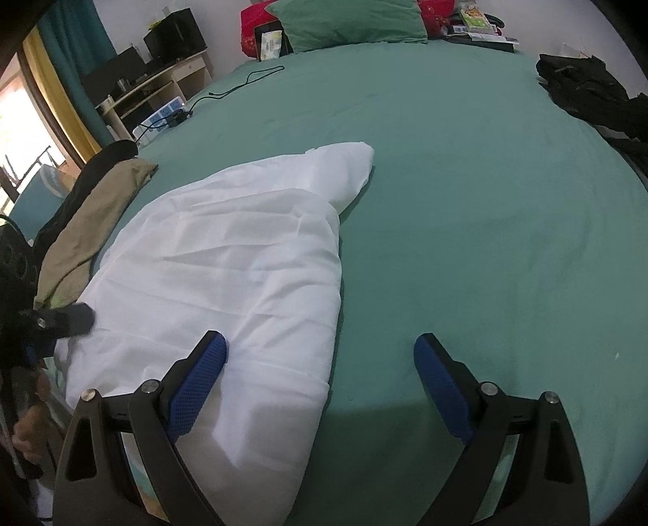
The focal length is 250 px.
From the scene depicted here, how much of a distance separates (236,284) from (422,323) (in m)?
0.096

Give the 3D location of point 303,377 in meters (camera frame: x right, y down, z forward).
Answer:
(-0.008, 0.045, 0.094)

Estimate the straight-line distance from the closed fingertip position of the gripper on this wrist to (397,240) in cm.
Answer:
7.2

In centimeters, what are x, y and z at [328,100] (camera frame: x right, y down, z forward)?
(0.7, -25.1, 31.5)

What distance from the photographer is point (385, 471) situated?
82mm

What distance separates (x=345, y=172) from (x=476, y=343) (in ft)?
0.430

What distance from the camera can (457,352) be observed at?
104mm

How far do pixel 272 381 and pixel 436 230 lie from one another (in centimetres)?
12.7

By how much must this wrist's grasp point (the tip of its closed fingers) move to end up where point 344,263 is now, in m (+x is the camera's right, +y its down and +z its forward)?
(0.011, -0.039, 0.019)

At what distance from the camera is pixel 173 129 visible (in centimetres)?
51.6

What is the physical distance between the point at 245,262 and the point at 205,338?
0.044 m

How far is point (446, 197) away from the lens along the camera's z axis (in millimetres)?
158

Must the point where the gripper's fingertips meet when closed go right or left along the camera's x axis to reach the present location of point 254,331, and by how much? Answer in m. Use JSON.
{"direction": "left", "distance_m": 0.032}

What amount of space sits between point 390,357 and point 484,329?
5.1 cm

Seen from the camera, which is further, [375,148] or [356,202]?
[375,148]

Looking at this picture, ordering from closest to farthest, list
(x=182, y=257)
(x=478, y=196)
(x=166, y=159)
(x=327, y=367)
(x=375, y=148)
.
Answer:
1. (x=327, y=367)
2. (x=182, y=257)
3. (x=478, y=196)
4. (x=375, y=148)
5. (x=166, y=159)

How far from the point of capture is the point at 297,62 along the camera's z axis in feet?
2.029

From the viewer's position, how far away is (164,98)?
1.242 metres

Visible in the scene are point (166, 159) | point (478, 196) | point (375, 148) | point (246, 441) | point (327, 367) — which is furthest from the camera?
point (166, 159)

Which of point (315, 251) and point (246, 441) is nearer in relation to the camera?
point (246, 441)

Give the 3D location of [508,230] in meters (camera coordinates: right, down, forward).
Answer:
(0.123, -0.025, 0.131)

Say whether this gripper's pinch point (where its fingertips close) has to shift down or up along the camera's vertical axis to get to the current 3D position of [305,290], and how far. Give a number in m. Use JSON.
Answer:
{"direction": "up", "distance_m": 0.026}

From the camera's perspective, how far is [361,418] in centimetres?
9.9

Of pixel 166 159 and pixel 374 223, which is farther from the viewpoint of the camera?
pixel 166 159

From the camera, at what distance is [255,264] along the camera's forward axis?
0.398ft

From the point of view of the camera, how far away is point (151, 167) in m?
0.341

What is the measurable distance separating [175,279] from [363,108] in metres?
0.292
